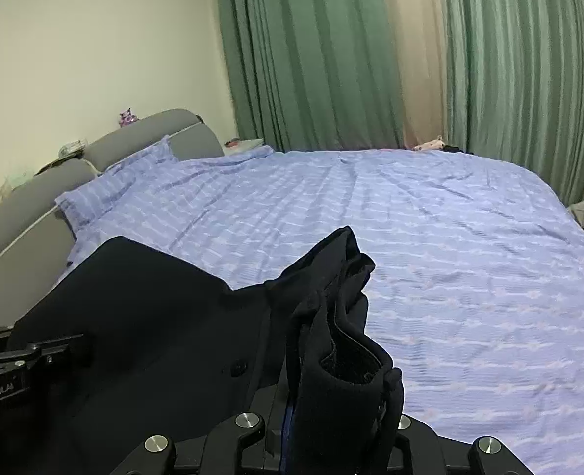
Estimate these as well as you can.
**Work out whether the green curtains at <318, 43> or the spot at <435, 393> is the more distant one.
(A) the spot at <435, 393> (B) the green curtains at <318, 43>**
(B)

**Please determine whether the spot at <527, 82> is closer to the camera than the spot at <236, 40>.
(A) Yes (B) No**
(A)

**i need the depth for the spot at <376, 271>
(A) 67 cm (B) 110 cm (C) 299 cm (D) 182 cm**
(A)

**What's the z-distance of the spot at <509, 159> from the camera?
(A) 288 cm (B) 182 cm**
(B)

